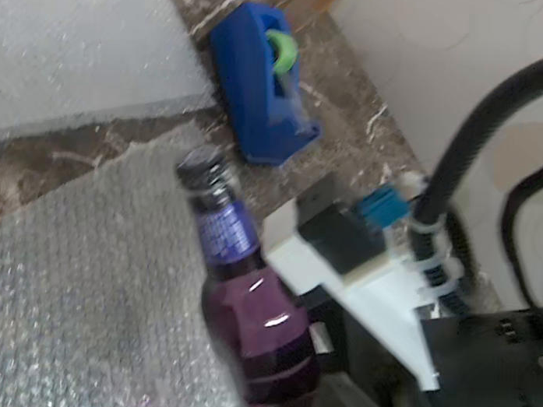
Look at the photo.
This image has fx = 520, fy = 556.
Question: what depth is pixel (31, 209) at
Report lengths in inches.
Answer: 14.2 inches from the camera.

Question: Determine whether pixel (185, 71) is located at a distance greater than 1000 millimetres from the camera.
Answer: no

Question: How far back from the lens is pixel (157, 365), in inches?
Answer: 16.1 inches.

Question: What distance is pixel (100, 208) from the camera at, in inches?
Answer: It's 16.1 inches away.

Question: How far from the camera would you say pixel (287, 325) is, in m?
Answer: Estimated at 0.299 metres.

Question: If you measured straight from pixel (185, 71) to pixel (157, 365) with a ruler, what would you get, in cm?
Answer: Straight line: 26.7 centimetres.

